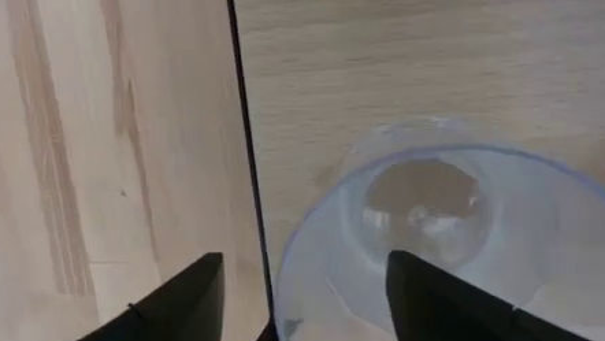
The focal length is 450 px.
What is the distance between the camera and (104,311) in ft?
0.847

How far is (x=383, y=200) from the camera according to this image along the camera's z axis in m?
0.174

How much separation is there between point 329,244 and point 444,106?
0.217ft

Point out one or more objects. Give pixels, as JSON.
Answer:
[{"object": "small clear glass", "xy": [466, 267]}]

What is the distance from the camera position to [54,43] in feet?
0.746

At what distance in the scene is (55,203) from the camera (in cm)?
24.8

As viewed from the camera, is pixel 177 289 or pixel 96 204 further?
pixel 96 204

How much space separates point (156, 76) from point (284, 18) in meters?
0.090

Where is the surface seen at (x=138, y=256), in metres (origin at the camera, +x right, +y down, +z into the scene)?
(-0.095, 0.050, 0.247)

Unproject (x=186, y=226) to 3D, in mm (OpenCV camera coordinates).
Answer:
(-64, 31, 238)

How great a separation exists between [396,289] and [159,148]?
0.549ft

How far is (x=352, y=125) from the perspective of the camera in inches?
6.66

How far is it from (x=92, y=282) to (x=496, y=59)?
0.241 m

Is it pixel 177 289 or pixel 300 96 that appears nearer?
pixel 177 289

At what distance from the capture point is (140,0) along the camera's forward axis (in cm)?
21.6

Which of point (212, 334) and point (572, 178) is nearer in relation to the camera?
point (212, 334)

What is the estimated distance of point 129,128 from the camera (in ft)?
0.758

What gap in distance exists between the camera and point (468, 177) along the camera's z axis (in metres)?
0.167
